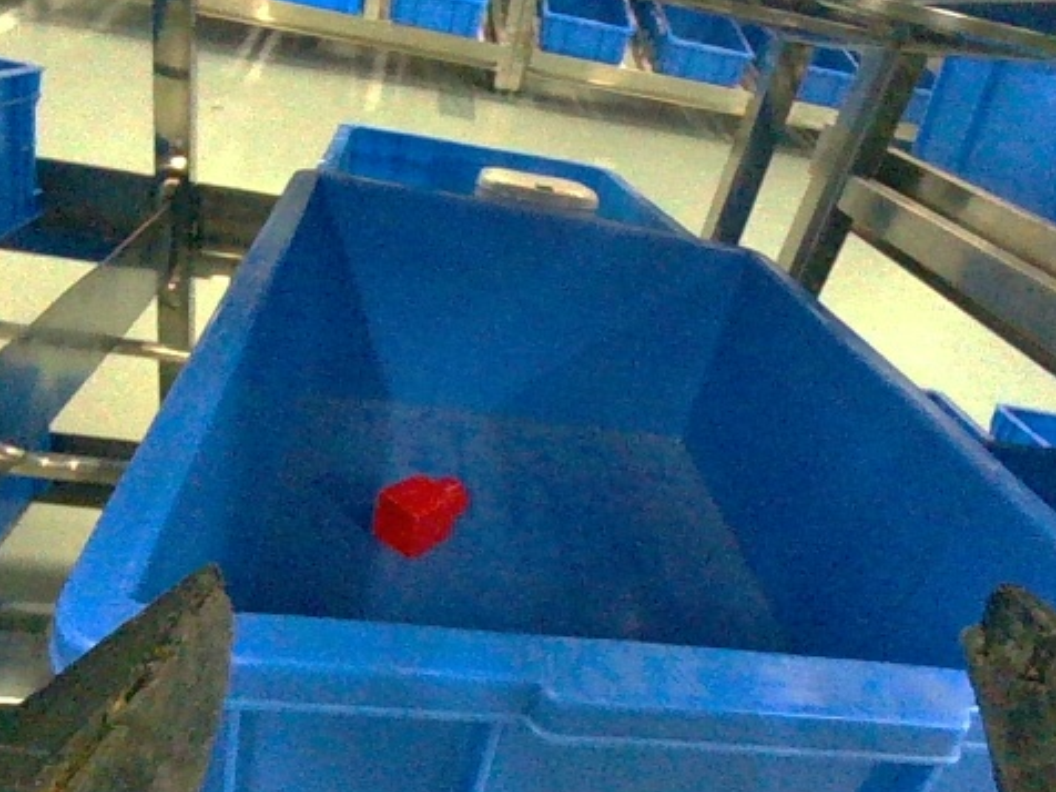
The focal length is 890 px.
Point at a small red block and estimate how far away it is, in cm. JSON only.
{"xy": [415, 509], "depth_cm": 52.5}
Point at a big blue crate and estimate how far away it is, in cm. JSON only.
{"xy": [668, 682], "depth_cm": 22.6}
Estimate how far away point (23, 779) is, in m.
0.067
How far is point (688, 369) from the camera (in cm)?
71.4
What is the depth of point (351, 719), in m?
0.224
